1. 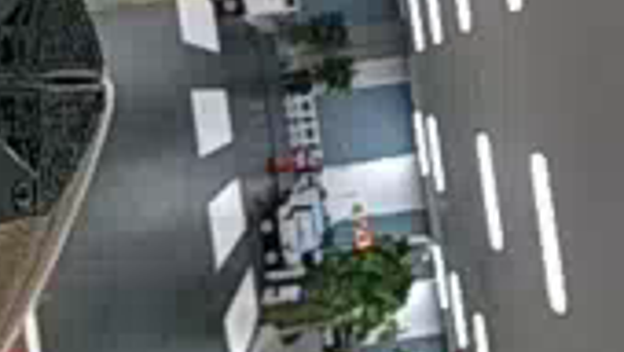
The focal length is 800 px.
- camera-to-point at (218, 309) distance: 21.1 feet
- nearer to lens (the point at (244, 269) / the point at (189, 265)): the point at (189, 265)
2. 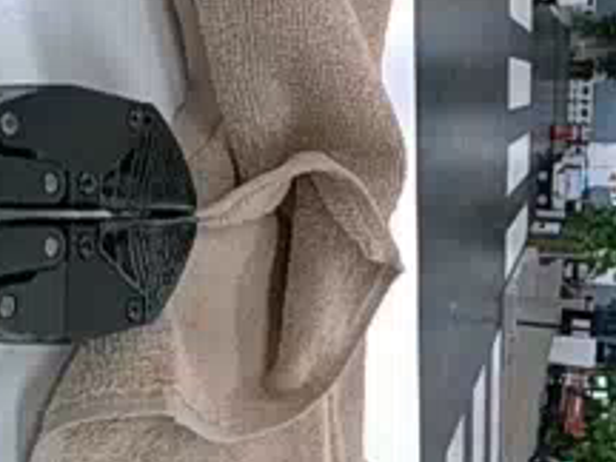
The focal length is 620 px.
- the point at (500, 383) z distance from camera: 21.3 feet
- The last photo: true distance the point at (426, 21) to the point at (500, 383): 14.5 feet
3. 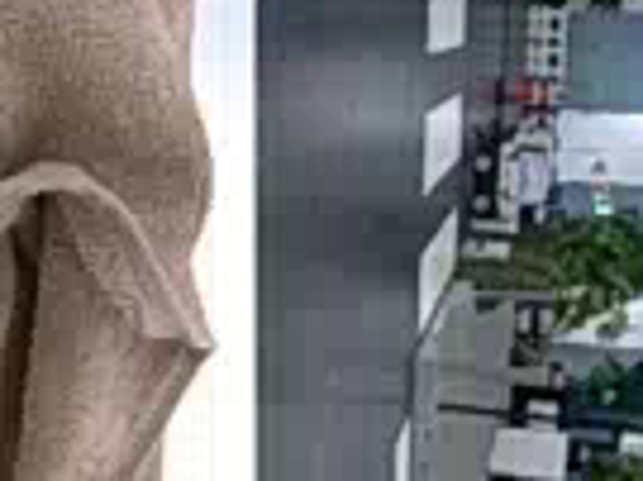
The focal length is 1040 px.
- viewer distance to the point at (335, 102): 14.1 feet
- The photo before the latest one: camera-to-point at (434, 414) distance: 13.3 feet
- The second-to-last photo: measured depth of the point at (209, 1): 0.8 feet
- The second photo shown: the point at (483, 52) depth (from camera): 16.2 feet
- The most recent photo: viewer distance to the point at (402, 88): 18.8 feet
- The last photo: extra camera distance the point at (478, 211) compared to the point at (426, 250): 8.7 feet
